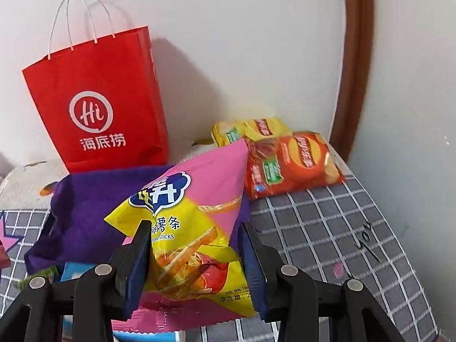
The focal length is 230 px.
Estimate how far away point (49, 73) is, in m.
0.301
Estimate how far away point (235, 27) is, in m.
0.396
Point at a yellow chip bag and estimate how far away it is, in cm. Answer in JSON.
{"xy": [250, 129], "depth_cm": 44.7}
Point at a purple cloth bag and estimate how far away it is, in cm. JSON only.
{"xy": [88, 205], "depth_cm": 39.6}
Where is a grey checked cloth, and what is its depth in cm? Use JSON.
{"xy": [340, 231], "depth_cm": 30.4}
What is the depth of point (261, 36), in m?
0.411
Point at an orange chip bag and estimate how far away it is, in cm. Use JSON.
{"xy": [291, 164], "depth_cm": 36.7}
